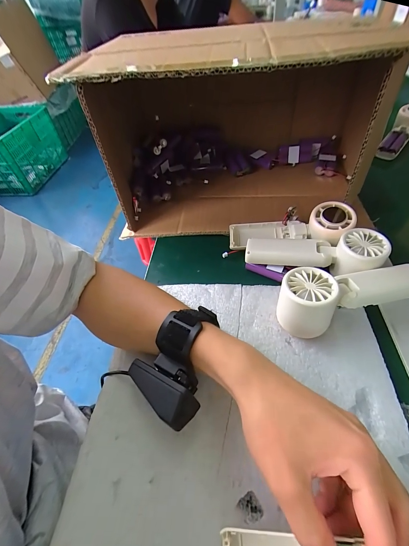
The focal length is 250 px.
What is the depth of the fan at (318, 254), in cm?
32.6
